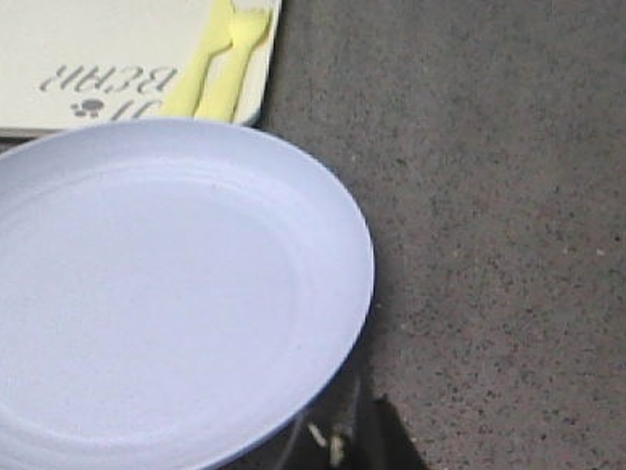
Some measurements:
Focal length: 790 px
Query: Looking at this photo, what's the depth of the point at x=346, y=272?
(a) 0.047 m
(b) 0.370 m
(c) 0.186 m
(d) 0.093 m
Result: b
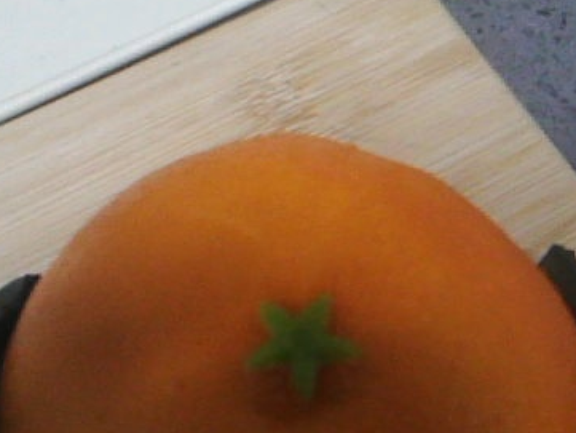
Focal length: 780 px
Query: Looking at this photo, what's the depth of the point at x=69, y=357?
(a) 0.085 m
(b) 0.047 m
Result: a
